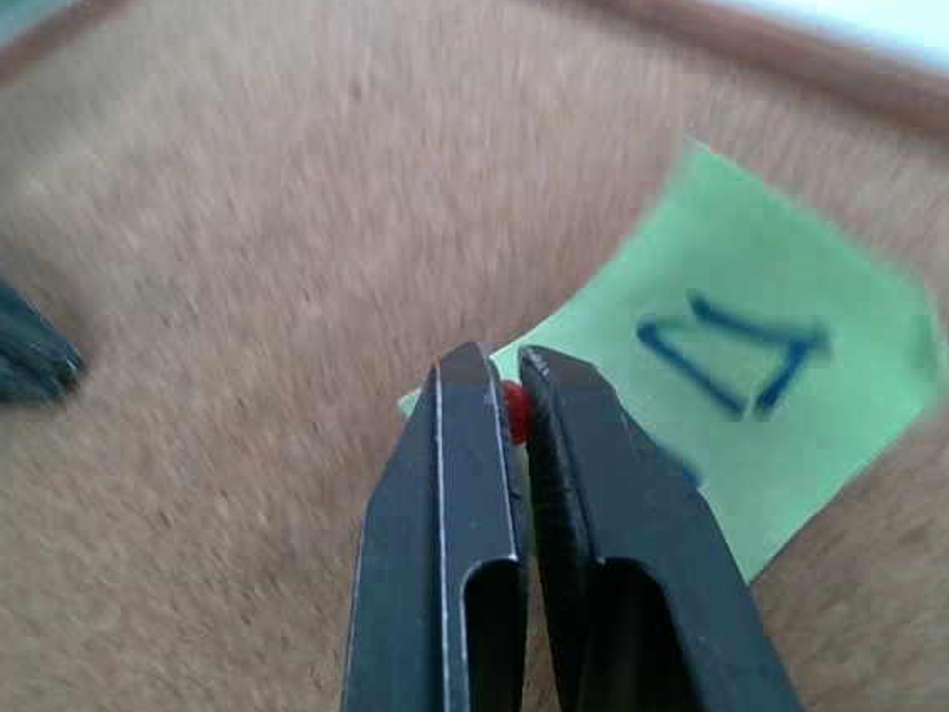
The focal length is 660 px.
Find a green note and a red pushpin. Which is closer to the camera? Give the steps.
Green note: at (767, 349), depth ≈ 11.9 cm
Red pushpin: at (521, 407), depth ≈ 9.1 cm
Depths: 9.1 < 11.9
Answer: red pushpin
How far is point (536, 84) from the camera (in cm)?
16.9
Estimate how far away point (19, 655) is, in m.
0.114
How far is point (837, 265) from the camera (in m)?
0.126
